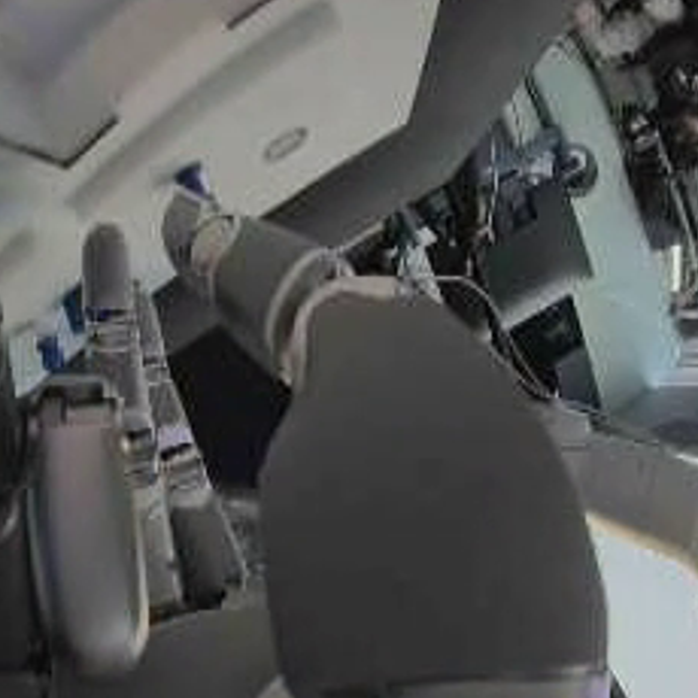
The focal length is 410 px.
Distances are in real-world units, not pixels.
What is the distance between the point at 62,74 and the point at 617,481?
55.2 cm

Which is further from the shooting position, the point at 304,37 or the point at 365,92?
the point at 365,92

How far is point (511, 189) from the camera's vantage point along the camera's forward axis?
1.420 meters

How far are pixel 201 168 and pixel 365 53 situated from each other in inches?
3.14

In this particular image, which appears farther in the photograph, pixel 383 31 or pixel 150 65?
pixel 383 31

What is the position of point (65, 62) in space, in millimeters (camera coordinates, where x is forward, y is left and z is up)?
(57, 50, 44)

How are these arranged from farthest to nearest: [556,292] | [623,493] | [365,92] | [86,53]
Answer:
1. [556,292]
2. [623,493]
3. [365,92]
4. [86,53]

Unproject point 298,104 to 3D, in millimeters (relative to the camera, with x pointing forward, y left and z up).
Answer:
(163, 19, 84)

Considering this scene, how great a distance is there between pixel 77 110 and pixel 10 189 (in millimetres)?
51

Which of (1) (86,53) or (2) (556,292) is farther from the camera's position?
(2) (556,292)

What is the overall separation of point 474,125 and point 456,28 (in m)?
0.241

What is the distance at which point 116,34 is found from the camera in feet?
0.199

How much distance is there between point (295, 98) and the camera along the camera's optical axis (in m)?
0.157

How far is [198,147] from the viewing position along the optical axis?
140mm

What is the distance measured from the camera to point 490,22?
0.198 meters

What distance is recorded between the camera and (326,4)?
0.380 feet

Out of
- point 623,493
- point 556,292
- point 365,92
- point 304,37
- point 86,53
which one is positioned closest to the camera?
point 86,53

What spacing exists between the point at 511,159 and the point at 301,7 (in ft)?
4.829

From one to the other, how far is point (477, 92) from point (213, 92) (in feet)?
0.853

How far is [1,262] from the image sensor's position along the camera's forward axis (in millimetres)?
117

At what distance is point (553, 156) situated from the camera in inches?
53.13

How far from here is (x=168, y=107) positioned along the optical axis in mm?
113

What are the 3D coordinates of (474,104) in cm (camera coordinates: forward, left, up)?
(33.2, -11.5, 16.8)
